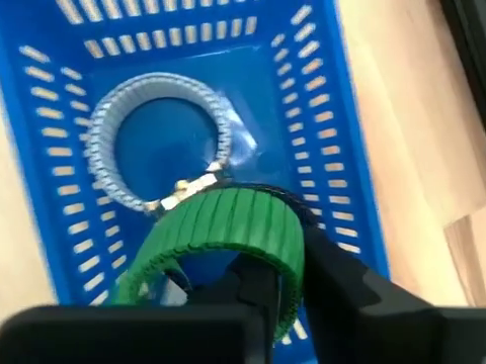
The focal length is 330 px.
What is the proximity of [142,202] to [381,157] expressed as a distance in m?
0.128

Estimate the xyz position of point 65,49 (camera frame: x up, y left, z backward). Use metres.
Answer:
(0.052, 0.070, -0.132)

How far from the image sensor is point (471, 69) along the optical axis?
0.182 m

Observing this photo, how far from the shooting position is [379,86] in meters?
0.179

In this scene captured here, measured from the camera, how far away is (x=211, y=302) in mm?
59

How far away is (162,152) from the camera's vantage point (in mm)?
162

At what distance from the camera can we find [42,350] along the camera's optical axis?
38 millimetres

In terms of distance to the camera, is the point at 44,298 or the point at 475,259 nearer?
the point at 44,298

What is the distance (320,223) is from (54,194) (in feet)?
0.358

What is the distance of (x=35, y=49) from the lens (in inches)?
4.51

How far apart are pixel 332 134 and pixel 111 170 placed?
0.094 m

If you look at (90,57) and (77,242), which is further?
(90,57)

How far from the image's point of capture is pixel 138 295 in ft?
0.265

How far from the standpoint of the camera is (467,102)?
0.187 metres

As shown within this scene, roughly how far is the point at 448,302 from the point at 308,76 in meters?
0.159

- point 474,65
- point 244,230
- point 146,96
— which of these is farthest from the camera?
point 474,65

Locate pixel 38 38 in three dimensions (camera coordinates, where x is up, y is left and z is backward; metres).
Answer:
(0.050, 0.071, -0.116)
